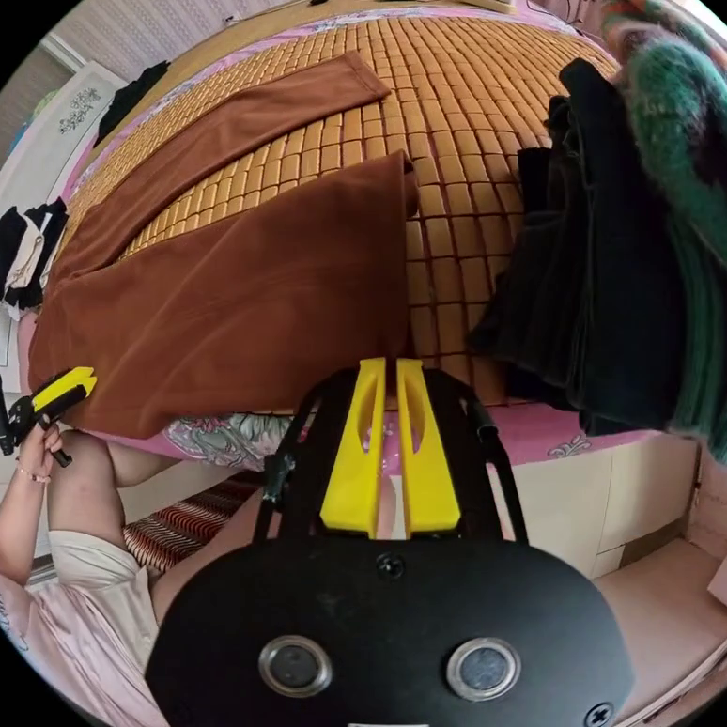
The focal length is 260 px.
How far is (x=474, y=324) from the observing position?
0.212 m

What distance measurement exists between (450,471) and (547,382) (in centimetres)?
15.6

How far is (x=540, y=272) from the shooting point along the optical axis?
0.141 meters

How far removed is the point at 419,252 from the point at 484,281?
0.215 feet

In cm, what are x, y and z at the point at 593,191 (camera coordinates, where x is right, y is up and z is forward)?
(12.3, 9.5, 8.9)

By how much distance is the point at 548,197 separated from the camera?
0.452ft

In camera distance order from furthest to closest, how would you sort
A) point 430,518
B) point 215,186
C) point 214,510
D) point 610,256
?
point 214,510
point 215,186
point 610,256
point 430,518

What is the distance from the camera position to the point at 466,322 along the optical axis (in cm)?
21.4

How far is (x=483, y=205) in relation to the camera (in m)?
0.216

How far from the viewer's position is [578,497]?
69.3cm

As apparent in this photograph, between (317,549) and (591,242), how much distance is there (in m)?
0.171

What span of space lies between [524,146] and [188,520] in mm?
911

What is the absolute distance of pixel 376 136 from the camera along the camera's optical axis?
25.1 cm

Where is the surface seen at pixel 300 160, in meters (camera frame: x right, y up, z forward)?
(-0.085, 0.255, 0.271)

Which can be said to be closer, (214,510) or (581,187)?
(581,187)

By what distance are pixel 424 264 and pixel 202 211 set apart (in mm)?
323

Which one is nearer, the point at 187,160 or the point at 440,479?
the point at 440,479

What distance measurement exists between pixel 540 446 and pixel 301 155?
17.02 inches

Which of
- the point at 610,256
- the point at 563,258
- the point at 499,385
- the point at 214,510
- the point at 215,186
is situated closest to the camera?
the point at 610,256

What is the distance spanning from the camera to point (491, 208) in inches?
8.41

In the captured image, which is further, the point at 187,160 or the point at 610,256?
the point at 187,160

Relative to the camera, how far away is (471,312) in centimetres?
21.4

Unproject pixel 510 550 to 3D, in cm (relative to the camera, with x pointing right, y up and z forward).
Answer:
(3.1, -4.1, 4.3)
